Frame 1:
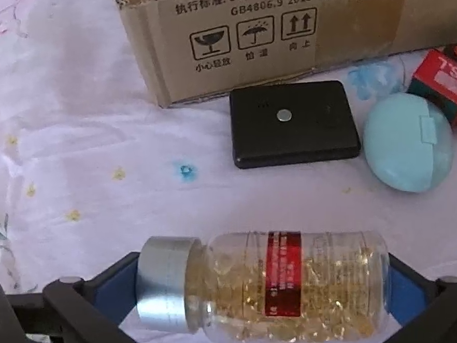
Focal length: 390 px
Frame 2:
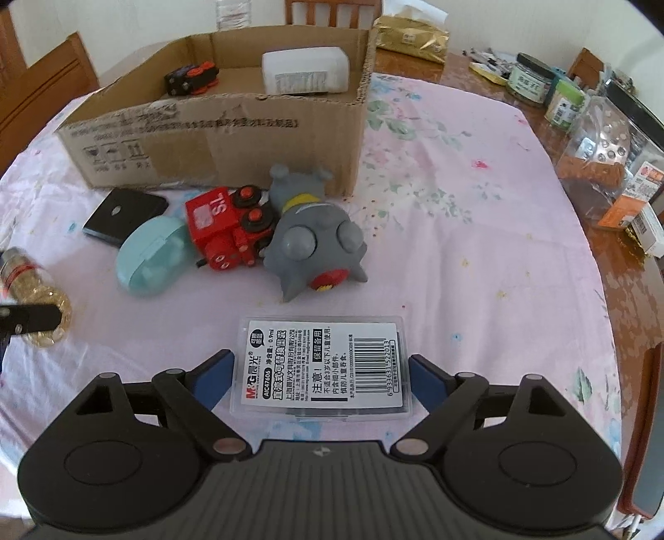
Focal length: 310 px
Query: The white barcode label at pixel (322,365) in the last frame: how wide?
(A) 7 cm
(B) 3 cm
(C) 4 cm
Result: C
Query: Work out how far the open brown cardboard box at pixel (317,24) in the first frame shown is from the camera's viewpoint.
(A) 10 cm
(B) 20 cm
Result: B
